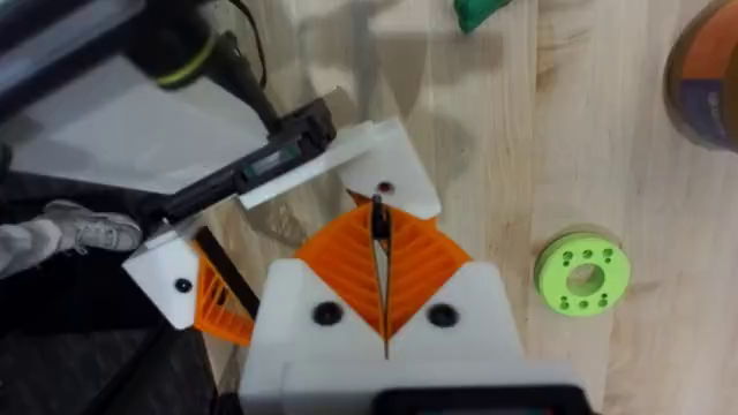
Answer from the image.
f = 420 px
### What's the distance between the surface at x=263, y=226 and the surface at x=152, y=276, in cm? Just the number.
18.5

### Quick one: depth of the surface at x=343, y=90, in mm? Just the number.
377

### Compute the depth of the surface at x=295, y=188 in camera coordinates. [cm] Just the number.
40.7

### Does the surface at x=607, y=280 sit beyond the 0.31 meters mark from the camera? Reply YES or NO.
YES

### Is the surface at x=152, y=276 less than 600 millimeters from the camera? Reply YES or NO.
YES

